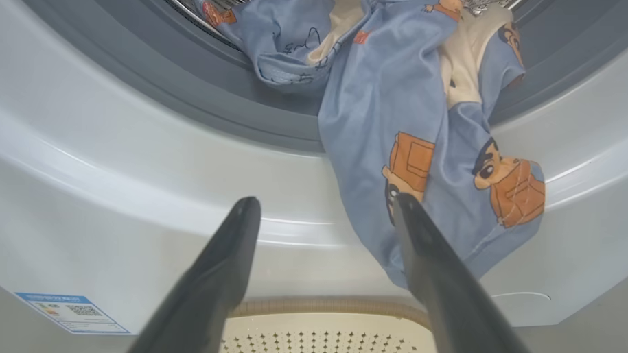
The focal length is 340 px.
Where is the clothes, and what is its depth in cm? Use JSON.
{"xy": [391, 104], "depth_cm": 16.9}
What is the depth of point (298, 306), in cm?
29.6
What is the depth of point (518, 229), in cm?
15.1
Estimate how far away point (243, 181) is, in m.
0.225
